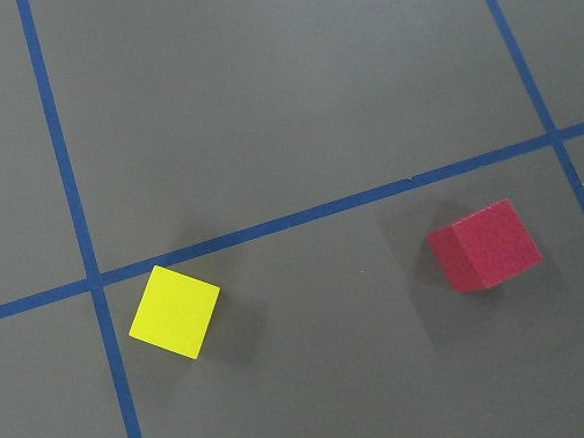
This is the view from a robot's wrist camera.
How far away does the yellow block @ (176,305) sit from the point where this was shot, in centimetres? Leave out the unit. 37.9
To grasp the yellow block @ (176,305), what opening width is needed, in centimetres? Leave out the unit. 5.0
